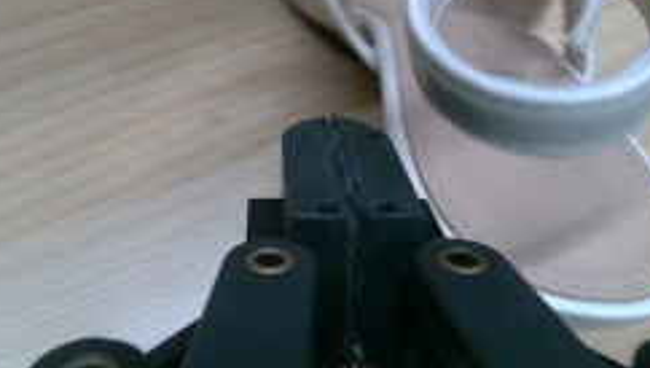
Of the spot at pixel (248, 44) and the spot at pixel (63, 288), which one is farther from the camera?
The farther one is the spot at pixel (248, 44).
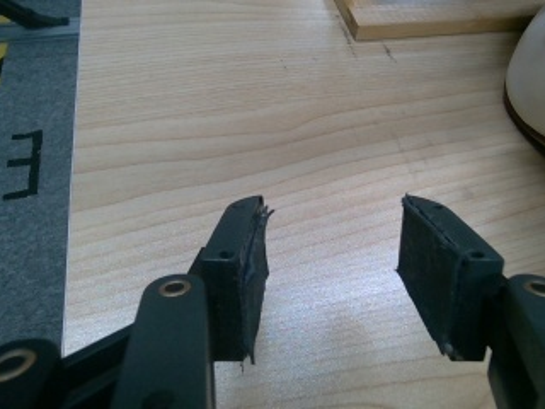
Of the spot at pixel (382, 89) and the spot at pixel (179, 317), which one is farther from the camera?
The farther one is the spot at pixel (382, 89).
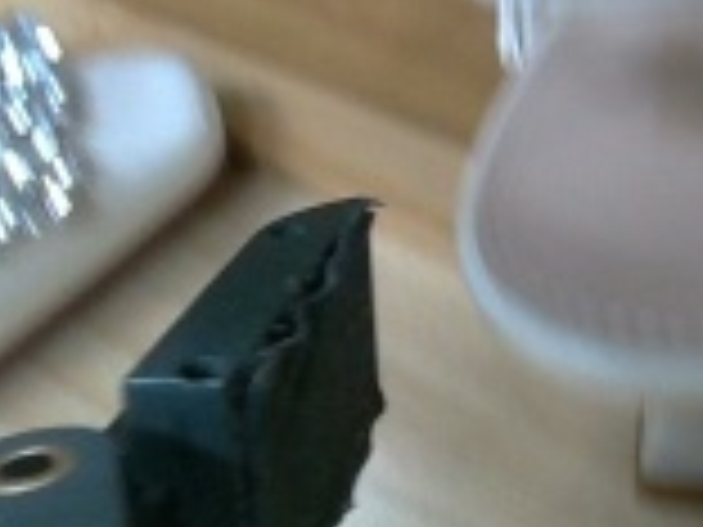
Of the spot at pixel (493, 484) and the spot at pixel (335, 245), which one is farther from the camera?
The farther one is the spot at pixel (493, 484).
